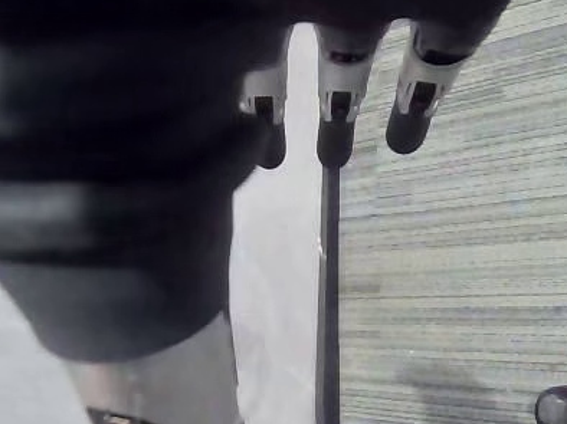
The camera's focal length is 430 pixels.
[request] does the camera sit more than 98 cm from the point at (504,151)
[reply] no
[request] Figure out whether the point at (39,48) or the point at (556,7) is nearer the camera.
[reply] the point at (39,48)
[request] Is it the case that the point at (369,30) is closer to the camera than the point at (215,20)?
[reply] no
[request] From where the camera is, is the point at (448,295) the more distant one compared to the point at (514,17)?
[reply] no
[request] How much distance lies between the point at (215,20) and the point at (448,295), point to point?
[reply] 65.0 cm
